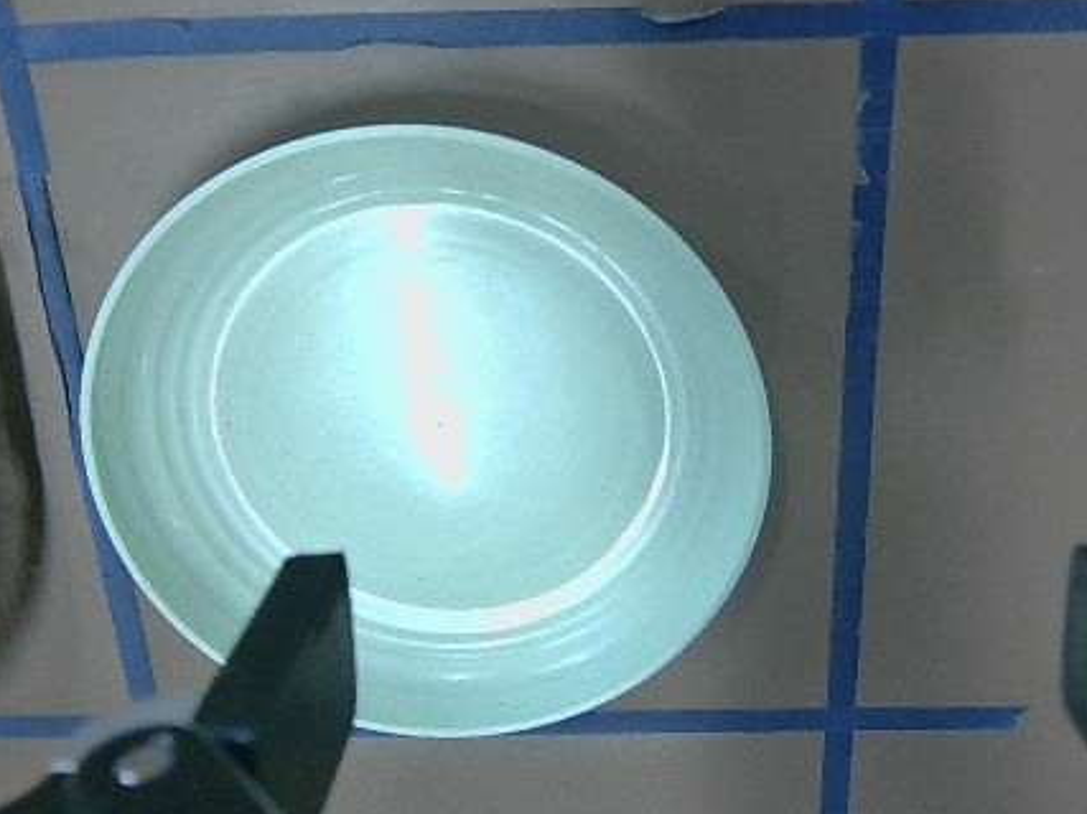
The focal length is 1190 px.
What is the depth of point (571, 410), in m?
0.355
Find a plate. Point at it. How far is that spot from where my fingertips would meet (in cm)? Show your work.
Where the fingertips would meet: at (705, 578), depth ≈ 15.9 cm
Plate: at (423, 354), depth ≈ 34.8 cm
Forward = object depth − fingertip depth = 34.8 − 15.9 = 18.9 cm
Right of the fingertips ≈ -6.9 cm
Down from the fingertips ≈ -2.0 cm
Total distance = √(forward² + right² + down²) = √(18.9² + (-6.9)² + (-2.0)²) = 20.2 cm
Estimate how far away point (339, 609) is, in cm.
13.7
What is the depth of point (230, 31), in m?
0.320
